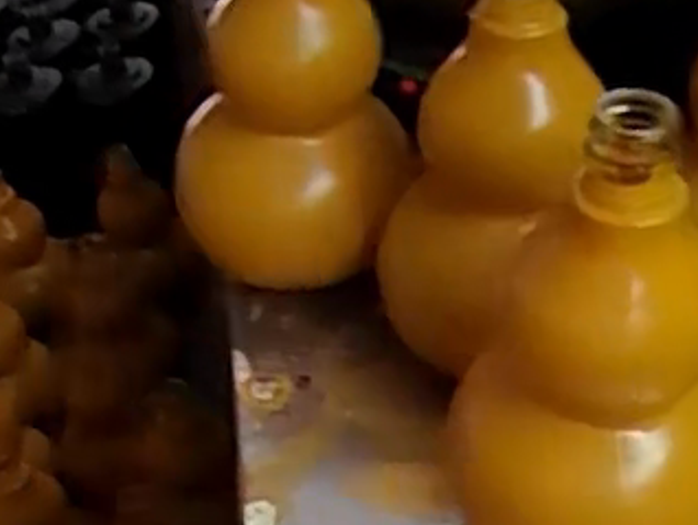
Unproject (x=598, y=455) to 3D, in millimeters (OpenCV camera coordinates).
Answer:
(78, 61, 420)

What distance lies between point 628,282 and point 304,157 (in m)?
0.19

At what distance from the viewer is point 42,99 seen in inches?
51.29

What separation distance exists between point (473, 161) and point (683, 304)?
12.4 cm

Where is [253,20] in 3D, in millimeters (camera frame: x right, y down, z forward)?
(-37, -94, 524)

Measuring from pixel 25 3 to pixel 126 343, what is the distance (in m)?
0.43

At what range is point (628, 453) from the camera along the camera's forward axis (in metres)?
0.42

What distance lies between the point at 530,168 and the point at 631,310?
106 mm

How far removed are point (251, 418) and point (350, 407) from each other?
40 mm

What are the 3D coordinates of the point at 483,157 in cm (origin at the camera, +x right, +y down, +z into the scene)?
(4.9, -3.8, 48.7)

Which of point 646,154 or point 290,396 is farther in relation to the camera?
point 290,396

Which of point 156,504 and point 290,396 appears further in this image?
point 156,504

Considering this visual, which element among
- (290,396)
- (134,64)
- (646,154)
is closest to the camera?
(646,154)

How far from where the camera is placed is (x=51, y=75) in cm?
130.1

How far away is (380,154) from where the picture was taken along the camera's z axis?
1.878ft

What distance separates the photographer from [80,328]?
45.57 inches

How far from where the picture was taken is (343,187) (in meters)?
0.57

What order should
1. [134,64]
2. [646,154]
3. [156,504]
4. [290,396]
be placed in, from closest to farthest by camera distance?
[646,154] → [290,396] → [156,504] → [134,64]

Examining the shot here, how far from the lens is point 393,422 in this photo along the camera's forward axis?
531mm

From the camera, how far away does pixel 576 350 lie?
403 millimetres

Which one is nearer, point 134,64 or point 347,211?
point 347,211

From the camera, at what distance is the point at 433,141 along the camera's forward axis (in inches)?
19.53

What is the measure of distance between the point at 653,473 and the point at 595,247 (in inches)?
3.31
